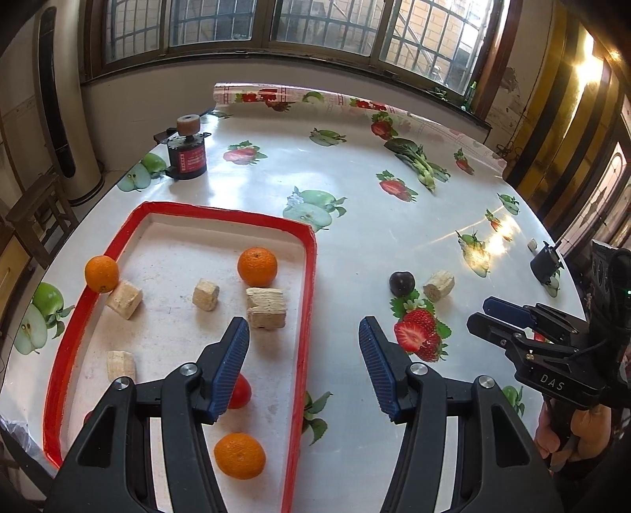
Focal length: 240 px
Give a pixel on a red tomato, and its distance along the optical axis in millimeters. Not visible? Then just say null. 241,391, 146 mm
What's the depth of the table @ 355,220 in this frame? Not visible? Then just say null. 311 mm.
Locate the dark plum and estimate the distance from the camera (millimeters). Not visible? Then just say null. 402,282, 233 mm
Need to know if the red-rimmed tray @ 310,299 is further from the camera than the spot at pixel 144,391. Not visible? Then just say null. Yes.
